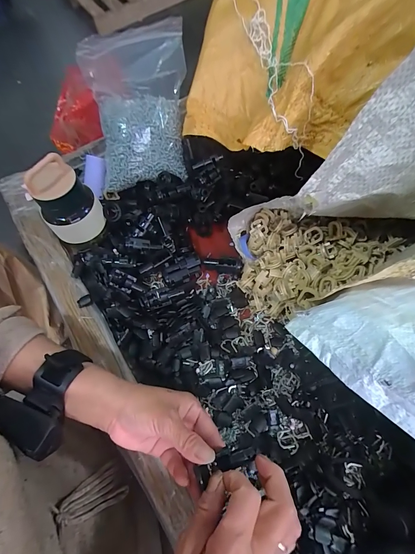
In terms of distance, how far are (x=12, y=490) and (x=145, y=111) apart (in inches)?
17.66

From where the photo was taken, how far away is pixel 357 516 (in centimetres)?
25.9

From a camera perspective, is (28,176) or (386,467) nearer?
(386,467)

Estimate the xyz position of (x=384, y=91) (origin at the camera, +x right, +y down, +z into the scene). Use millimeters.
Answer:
(139, -145, 230)

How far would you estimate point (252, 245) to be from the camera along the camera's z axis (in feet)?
1.34

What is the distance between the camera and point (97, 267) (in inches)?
15.75

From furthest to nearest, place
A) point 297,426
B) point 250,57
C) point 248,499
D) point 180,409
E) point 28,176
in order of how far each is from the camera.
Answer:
point 250,57 → point 28,176 → point 297,426 → point 180,409 → point 248,499

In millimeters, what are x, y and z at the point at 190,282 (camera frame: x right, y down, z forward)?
(-25, 10, 404)

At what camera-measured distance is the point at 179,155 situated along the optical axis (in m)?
0.46

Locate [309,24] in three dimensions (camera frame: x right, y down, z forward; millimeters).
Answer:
(124, -306, 363)

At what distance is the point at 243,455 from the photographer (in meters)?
0.23

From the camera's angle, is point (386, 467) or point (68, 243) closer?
point (386, 467)

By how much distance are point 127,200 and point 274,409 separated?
0.38 m

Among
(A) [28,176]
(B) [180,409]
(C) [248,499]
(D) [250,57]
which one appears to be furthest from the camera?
(D) [250,57]

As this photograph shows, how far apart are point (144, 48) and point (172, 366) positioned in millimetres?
440

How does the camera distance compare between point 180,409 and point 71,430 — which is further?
point 71,430

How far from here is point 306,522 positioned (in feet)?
0.85

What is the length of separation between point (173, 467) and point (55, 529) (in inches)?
5.29

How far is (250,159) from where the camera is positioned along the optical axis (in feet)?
1.54

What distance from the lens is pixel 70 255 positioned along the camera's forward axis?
0.43 metres

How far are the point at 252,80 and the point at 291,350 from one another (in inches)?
14.56

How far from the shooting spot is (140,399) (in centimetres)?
24.8

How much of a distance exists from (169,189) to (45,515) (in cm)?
41.5
